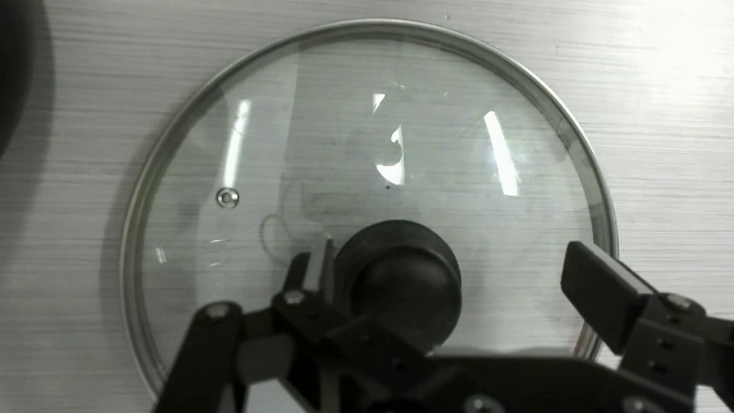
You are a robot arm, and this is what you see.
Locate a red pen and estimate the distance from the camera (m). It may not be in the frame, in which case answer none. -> none
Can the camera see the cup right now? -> no
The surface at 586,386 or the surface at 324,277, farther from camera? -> the surface at 324,277
